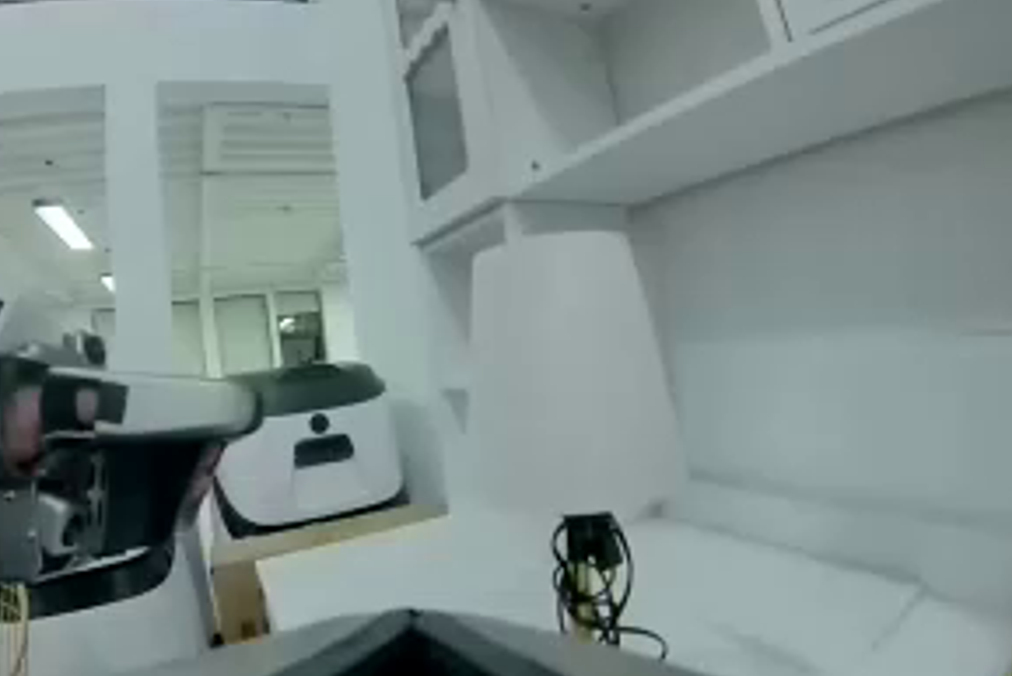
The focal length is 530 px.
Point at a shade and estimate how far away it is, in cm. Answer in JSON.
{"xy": [569, 362], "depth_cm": 31.6}
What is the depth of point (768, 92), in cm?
39.2
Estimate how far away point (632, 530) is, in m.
0.77
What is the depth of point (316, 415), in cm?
140.3
